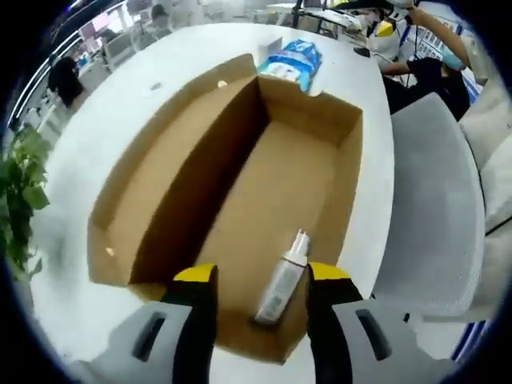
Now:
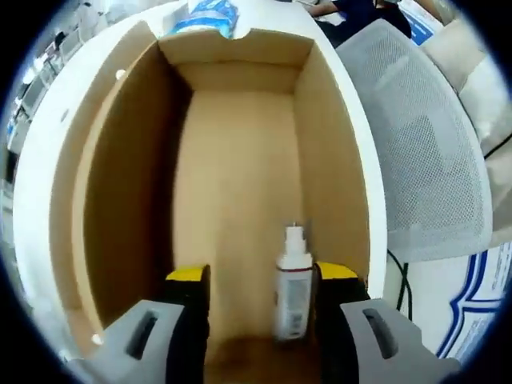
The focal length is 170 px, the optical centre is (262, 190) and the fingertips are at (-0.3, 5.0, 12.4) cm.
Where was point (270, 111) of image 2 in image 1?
[319, 155]
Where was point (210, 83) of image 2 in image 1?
[284, 119]
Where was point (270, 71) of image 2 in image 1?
[327, 125]
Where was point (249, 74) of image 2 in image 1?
[313, 122]
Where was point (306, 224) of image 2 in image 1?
[313, 238]
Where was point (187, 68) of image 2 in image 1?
[272, 103]
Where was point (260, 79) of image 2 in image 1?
[319, 129]
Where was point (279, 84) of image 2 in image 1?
[331, 137]
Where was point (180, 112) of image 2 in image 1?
[256, 132]
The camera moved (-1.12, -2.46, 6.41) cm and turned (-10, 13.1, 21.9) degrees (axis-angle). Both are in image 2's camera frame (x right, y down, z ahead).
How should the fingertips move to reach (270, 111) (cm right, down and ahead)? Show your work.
In image 1: (319, 155)
Lens distortion: too large to triangulate
Depth by eye ≈ 18.0 cm
Right of the camera ≈ 1.0 cm
Down from the camera ≈ -9.1 cm
From the fingertips = (right, down, depth) − fingertips = (1.0, -9.1, 18.0) − (-0.3, 5.0, 12.4) = (1.3, -14.1, 5.6) cm
Between the fingers? no
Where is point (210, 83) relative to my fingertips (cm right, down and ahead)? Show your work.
In image 1: (284, 119)
Lens distortion: too large to triangulate
Depth by eye ≈ 16.2 cm
Right of the camera ≈ -6.0 cm
Down from the camera ≈ -12.5 cm
From the fingertips = (right, down, depth) − fingertips = (-6.0, -12.5, 16.2) − (-0.3, 5.0, 12.4) = (-5.7, -17.5, 3.8) cm
Between the fingers? no
